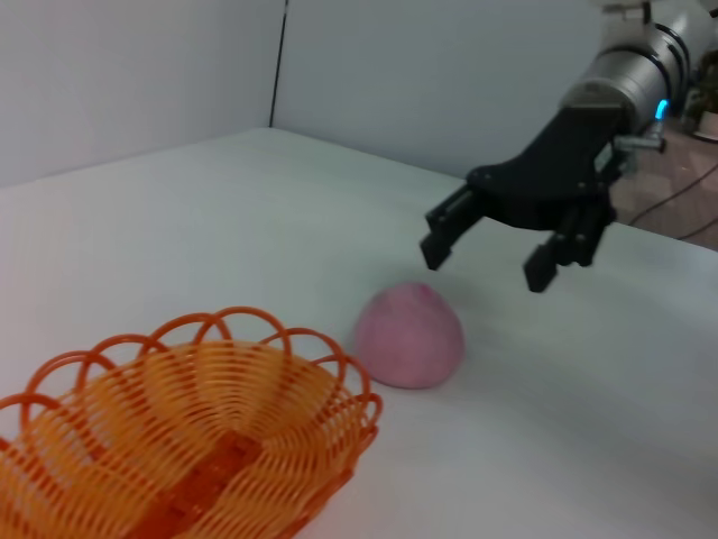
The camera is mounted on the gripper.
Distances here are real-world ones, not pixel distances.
### Quick check: how far is the point at (475, 313) from the point at (528, 393)?
approximately 9.3cm

### Report the depth value at the point at (343, 283).
approximately 47.1cm

### Find the depth of the point at (581, 66).
approximately 71.6cm

### Straight-line distance, the point at (343, 283) to the point at (70, 144)?
approximately 26.1cm

### Find the depth of the point at (70, 144).
approximately 55.5cm

### Depth order question: does the point at (479, 419) come after the point at (475, 313) going away from the camera? Write 1 for yes and 0 for no.
0

